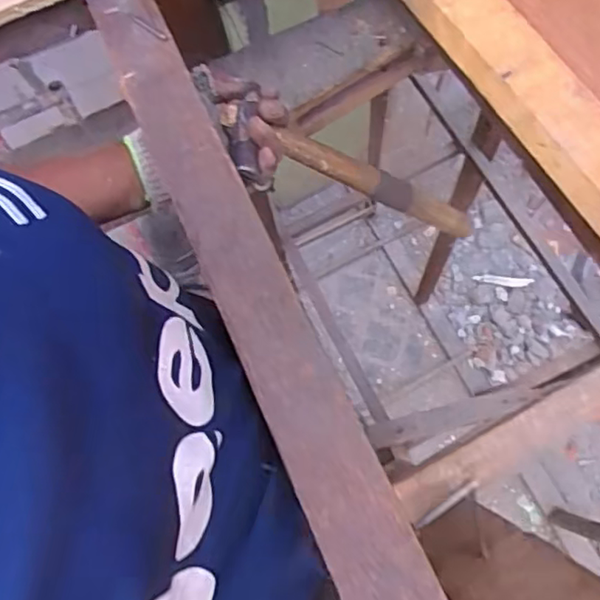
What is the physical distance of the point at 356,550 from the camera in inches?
12.99

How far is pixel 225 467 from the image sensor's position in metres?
0.321

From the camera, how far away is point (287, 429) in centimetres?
35.4

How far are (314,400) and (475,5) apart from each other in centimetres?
38.8

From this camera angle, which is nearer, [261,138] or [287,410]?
[287,410]

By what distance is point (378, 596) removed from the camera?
32.2 centimetres

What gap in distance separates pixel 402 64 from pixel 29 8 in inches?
17.81

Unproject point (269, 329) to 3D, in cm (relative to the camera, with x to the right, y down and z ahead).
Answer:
(-1.8, 1.6, 36.8)

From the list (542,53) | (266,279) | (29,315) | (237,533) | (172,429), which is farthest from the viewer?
(542,53)

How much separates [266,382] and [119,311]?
119 millimetres

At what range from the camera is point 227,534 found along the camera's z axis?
1.047 ft

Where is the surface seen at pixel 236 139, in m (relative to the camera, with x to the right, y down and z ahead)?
(-0.053, -0.136, 0.485)

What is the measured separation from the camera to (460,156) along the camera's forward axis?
162.6cm

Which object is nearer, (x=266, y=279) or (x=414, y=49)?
(x=266, y=279)

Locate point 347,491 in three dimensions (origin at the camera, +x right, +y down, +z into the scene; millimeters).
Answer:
(27, 101, 340)

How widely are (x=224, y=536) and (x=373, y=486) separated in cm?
8.1

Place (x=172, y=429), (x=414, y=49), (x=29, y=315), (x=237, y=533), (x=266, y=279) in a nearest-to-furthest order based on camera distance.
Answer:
(x=29, y=315)
(x=172, y=429)
(x=237, y=533)
(x=266, y=279)
(x=414, y=49)

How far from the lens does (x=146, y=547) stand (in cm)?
23.8

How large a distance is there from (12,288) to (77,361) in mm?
37

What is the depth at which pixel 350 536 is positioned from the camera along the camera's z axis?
0.333m

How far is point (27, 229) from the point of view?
0.232m

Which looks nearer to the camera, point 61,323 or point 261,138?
point 61,323
